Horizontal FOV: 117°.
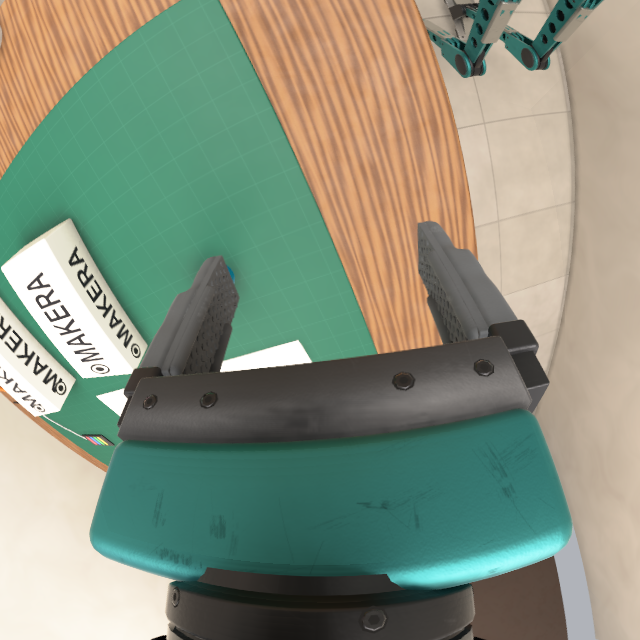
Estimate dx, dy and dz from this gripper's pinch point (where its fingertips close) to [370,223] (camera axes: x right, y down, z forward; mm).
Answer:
(81, -129, 338)

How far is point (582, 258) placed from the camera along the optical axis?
3.863ft

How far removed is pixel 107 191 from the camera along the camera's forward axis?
0.424 metres

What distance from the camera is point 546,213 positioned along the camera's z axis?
1145 millimetres

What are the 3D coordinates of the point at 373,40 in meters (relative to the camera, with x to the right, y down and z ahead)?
(0.072, -0.378, 0.298)

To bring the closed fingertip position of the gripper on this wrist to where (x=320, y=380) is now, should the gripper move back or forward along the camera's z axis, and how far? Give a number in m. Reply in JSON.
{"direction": "back", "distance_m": 0.085}

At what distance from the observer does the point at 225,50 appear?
0.986 ft

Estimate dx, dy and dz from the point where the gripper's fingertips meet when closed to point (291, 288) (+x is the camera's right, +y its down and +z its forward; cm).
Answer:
(-5.3, -2.9, 41.7)

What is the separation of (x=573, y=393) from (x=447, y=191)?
1.967 m

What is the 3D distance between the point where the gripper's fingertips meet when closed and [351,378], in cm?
9.6

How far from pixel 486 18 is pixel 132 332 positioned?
998mm

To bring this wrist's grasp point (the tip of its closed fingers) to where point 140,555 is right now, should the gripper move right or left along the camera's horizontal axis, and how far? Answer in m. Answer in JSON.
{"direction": "left", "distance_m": 0.034}

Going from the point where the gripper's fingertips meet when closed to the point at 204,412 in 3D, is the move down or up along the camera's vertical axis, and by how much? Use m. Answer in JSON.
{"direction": "down", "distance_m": 0.049}

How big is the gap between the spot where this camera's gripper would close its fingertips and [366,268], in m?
0.407

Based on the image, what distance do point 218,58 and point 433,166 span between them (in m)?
0.357

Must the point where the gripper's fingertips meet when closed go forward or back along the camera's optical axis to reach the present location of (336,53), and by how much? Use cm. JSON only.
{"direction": "forward", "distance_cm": 16.3}

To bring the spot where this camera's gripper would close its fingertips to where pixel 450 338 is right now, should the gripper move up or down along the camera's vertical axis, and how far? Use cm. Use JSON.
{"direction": "down", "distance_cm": 3.6}

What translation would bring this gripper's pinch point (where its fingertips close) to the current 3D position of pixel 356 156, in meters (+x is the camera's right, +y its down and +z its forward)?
(0.053, -0.213, 0.265)

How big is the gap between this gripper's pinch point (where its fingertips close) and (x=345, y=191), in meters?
0.349

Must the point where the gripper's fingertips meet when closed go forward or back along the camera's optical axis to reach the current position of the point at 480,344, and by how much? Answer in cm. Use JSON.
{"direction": "back", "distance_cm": 8.7}
